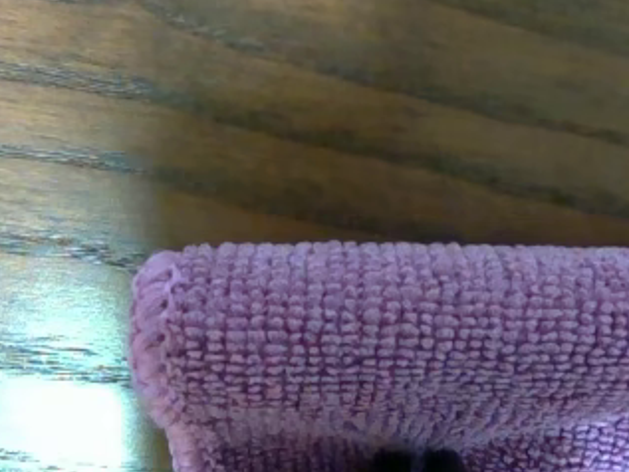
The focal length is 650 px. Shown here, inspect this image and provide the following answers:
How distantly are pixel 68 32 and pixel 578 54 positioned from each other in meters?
0.07

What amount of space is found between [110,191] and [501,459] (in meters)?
0.07

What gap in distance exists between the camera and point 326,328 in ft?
0.25

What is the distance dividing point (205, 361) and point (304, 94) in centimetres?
3.6

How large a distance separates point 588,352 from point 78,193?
0.224ft

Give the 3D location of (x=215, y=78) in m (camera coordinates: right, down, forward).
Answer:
(-0.012, -0.020, 0.086)

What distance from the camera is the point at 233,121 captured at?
8.7 cm

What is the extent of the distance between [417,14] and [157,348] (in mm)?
53

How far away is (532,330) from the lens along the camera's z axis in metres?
0.08

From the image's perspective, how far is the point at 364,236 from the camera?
0.09 meters

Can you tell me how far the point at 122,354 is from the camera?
3.62 inches

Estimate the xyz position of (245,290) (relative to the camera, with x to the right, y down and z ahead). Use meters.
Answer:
(-0.008, 0.006, 0.078)

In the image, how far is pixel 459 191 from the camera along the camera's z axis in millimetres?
88

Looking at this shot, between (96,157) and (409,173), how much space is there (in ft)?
0.13

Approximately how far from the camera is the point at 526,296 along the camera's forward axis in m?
0.08

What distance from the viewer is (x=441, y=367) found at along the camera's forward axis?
7.7 cm

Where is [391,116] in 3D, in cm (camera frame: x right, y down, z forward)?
(1.1, -1.6, 8.6)

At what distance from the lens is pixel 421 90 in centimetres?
8.6
